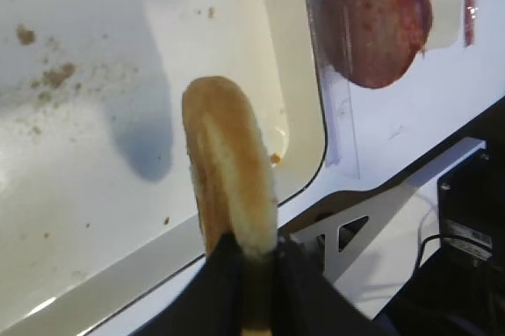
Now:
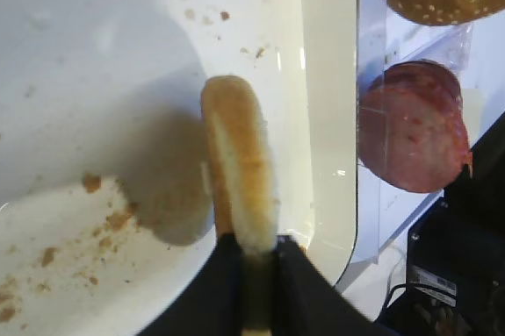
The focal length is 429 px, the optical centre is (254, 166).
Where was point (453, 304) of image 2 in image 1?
[490, 260]
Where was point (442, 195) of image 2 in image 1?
[483, 146]
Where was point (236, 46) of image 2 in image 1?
out of view
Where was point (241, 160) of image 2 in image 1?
moved
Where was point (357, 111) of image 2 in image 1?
out of view
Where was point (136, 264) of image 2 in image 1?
[81, 125]
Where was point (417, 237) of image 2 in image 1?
[448, 187]
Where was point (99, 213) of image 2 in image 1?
[36, 67]
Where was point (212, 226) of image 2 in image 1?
[161, 107]
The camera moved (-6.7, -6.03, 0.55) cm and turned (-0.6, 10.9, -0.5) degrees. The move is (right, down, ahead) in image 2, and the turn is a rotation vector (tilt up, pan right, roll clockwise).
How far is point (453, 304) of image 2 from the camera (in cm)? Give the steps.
Same point in image 1: (490, 260)
Lens distortion: small
Corrected for the turn = (490, 260) rotated by (0.6, -10.9, 0.5) degrees = (392, 250)
Shift in x = 392 − 453 = -61 px
Pixels from centre = 392 − 254 = 138 px
Depth = (focal length × move right − pixels from centre × move ahead) ÷ shift = (429 × (-6.7) − 138 × 0.55) ÷ (-61) = (-2874.3 − 75.9) ÷ (-61) = -2950.2 ÷ (-61) = 48.4 cm
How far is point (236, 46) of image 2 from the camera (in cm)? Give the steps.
Same point in image 1: out of view, so can't triangulate
Depth by eye ≈ 17.6 cm
